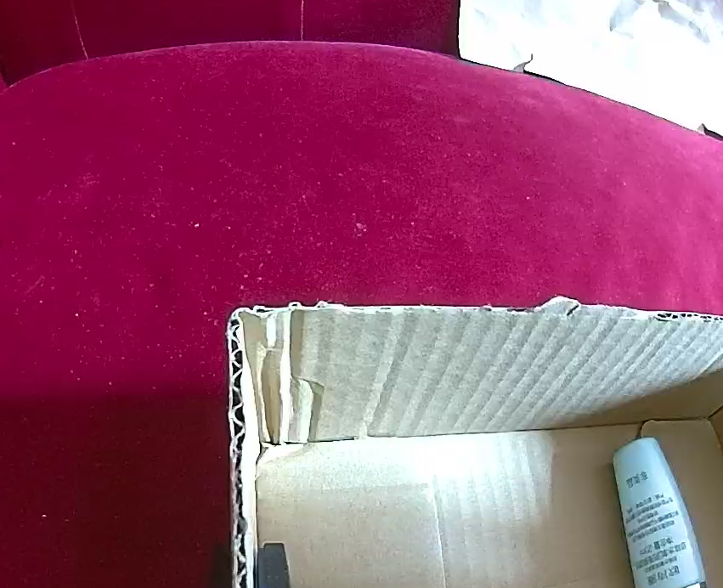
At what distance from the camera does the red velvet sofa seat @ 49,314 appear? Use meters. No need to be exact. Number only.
0.19
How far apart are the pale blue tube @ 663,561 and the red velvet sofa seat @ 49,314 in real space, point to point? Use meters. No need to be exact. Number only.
0.25
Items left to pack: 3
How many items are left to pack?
There are 3 items left to pack.
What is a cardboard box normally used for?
Storing or shipping things
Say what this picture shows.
An open cardboard box with a pale tube inside it sits against a deep red, velvety seat.
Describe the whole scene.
A deep red, velvety seat fills much of the view, with an open cardboard box at the lower right. A pale tube with dark printed text lies inside the box. Something white and crumpled is in the top right corner.
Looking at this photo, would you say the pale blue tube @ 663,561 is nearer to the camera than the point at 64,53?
yes
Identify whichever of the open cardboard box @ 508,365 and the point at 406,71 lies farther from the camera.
point at 406,71
